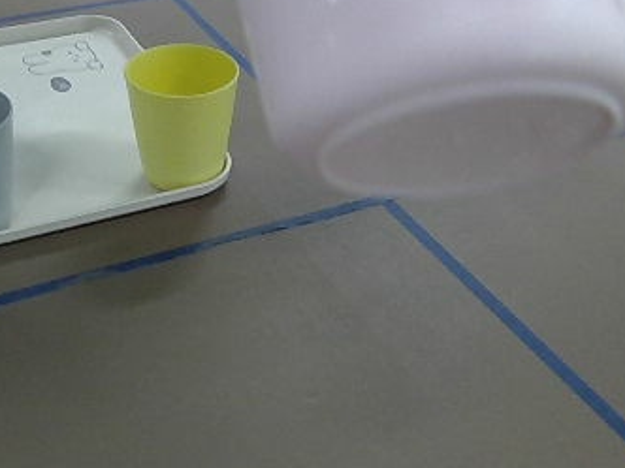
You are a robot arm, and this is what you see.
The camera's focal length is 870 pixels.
(1) For this image, is the camera closer to the spot at pixel (104, 46) or not, when compared with the spot at pixel (29, 378)?
Solution: No
(2) Depth estimate for the spot at pixel (552, 354), please.
Solution: 50.8 cm
(3) how far away is the spot at pixel (211, 361) from the camera in this shot
Solution: 48.0 cm
(4) What's the as-the-crow-flies distance from the spot at pixel (211, 361) to the spot at pixel (104, 46)?
Solution: 40.6 cm
(5) hey which is further back, the spot at pixel (614, 190) or the spot at pixel (296, 414)
Solution: The spot at pixel (614, 190)
(6) What's the depth to the spot at pixel (618, 463)?
Solution: 45.1 cm
